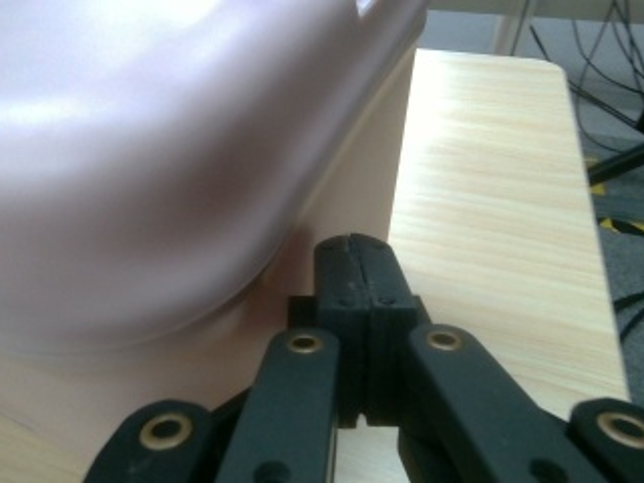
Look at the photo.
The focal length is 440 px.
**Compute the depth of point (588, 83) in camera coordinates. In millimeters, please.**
1646 mm.

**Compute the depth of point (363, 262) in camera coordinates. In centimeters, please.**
9.5 cm.

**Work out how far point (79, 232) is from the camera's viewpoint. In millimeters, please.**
64 mm.

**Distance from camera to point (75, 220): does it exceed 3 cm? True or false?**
True.

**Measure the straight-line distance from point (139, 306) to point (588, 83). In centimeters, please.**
197.0 cm.

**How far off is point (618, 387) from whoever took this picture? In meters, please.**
0.183 m.

